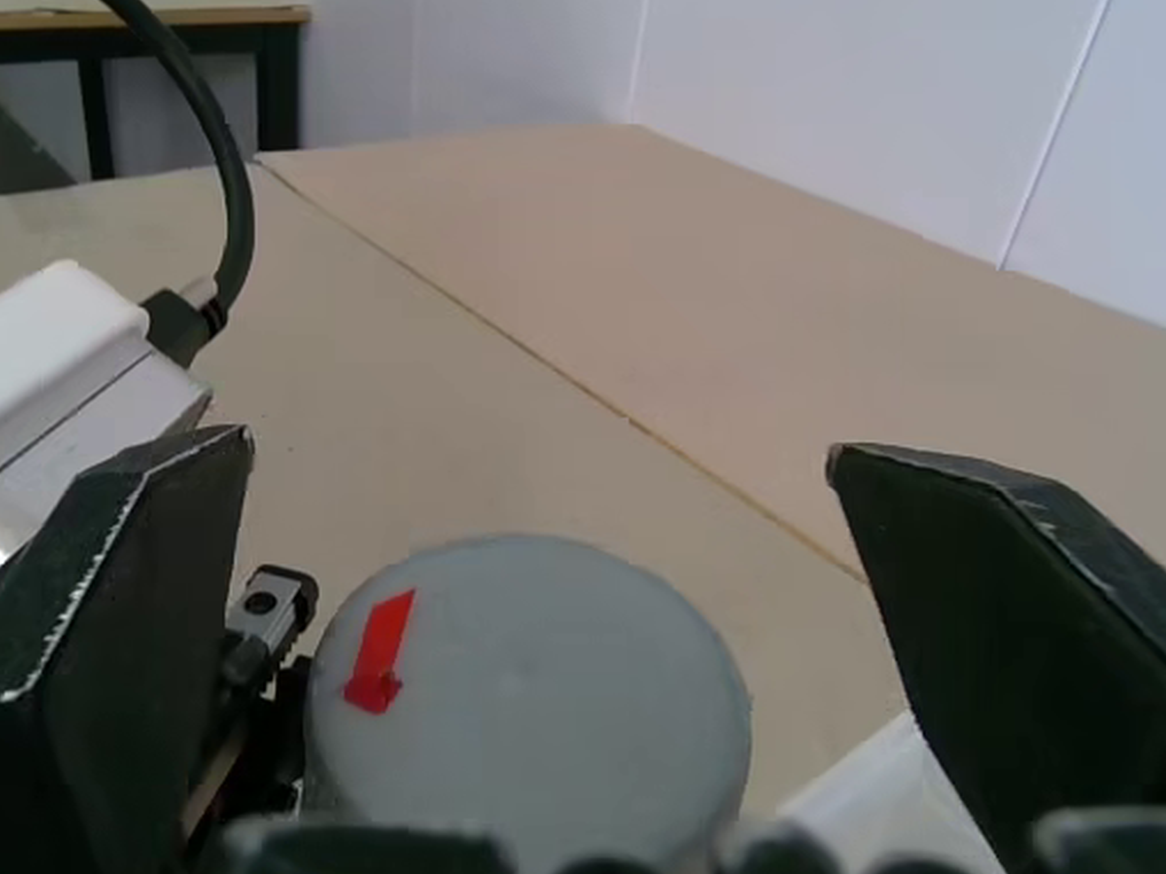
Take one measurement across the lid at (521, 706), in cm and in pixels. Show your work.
Actual span ~ 4.7 cm
Edge pixels: (323, 639), (747, 783)
Apparent span = sqrt((747 - 323)**2 + (783 - 639)**2) = 448 px
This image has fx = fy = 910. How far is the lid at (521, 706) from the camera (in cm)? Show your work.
Distance from the camera = focal length * actual span / apparent span = 910 * 4.7 / 448 = 9.5 cm
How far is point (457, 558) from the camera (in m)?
0.10
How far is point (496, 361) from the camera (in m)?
0.47
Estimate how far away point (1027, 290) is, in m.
0.63
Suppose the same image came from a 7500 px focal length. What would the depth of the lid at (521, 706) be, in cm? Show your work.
Distance from the camera = focal length * actual span / apparent span = 7500 * 4.7 / 448 = 78.7 cm
